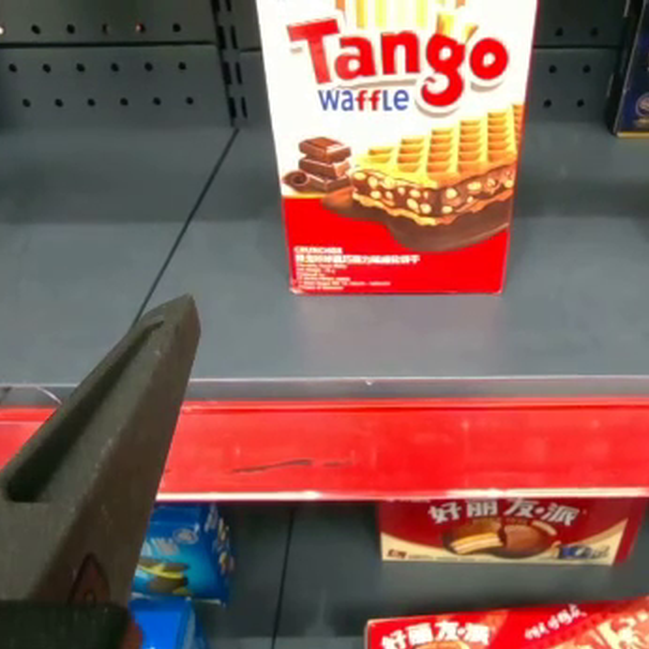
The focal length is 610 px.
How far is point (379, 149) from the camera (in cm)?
23.8
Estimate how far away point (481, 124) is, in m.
0.232
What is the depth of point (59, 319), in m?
0.268
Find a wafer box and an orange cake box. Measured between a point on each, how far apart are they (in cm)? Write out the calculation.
Wafer box: at (394, 72), depth: about 22.0 cm
Orange cake box: at (619, 631), depth: about 44.8 cm
Gap across the image: about 35.4 cm
Depth gap = 44.8 - 22.0 = 22.8 cm
Total distance = sqrt(gap across the image^2 + depth gap^2) = sqrt(35.4^2 + 22.8^2) = 42.1 cm
